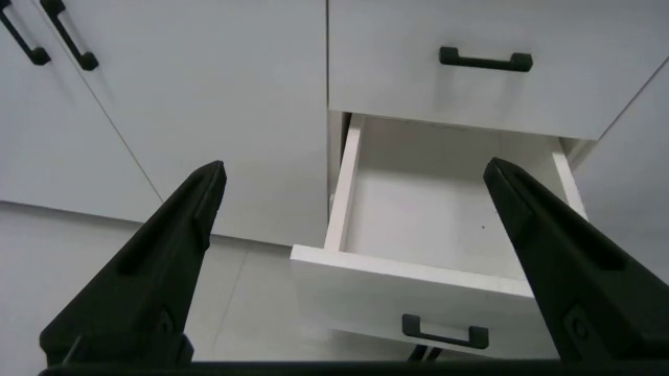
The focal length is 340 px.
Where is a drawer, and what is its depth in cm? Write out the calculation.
Location: (596, 41)
Endpoints: (329, 69), (655, 69)
Span in pixels = 655 - 329 = 326 px
Actual span ≈ 37.1 cm
Depth = focal length * actual span / span in pixels = 340 * 37.1 / 326 = 38.7 cm
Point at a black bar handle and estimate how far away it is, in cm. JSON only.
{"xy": [479, 341], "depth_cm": 40.5}
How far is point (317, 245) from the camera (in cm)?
77.1
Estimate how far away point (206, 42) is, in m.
0.438
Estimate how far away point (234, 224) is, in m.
0.762
